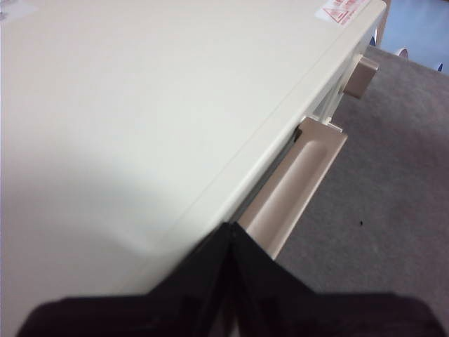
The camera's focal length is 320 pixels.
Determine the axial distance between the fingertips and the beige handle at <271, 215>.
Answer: 0.024 m
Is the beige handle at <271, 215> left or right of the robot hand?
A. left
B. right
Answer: B
